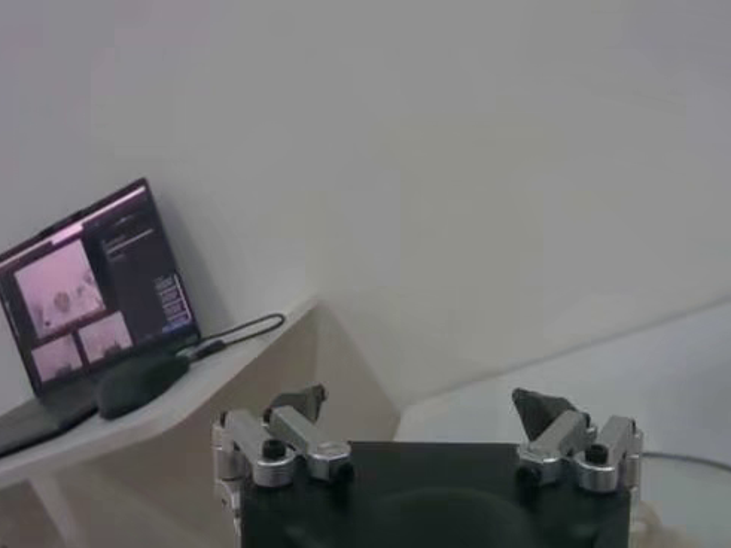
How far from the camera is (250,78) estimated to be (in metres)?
0.679

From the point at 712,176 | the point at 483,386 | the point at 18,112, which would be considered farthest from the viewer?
the point at 18,112

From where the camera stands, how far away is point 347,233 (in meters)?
0.693

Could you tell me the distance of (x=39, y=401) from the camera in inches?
30.98

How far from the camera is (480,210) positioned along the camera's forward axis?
63.4cm

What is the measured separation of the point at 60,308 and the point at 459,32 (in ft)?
2.412

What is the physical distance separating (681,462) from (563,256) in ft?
0.971

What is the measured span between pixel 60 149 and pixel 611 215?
0.811 m

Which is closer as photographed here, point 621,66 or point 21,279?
point 621,66

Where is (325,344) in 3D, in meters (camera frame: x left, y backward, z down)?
(0.059, -0.745, 0.106)

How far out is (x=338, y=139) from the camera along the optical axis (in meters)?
0.664

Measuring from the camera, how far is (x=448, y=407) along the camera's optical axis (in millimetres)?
659

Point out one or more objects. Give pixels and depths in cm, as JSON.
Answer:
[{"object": "laptop", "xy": [88, 283], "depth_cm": 79.6}]

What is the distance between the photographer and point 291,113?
675 mm

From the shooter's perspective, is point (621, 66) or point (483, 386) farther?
point (483, 386)

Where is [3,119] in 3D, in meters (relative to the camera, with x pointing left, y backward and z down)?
(0.563, -0.806, -0.241)

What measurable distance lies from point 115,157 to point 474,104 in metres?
0.538

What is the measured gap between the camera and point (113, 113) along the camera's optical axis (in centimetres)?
75.1
